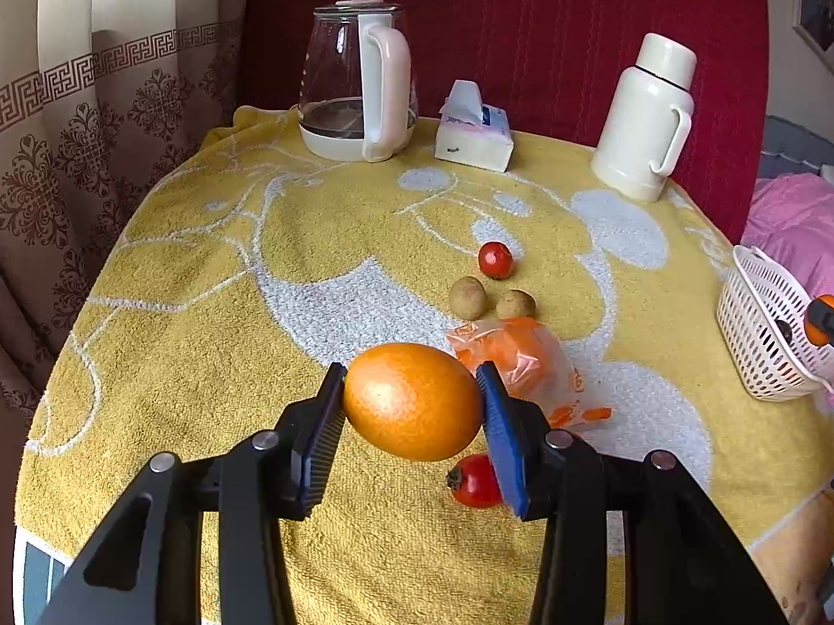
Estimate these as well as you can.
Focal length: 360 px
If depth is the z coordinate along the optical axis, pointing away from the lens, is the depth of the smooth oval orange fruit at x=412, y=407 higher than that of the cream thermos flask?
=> no
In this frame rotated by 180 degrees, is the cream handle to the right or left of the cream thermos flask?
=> right
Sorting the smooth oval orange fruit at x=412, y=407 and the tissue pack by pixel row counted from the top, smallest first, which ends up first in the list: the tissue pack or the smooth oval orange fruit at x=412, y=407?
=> the tissue pack
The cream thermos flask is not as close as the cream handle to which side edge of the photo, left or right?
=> left
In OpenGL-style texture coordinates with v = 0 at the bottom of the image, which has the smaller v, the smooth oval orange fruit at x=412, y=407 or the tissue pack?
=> the smooth oval orange fruit
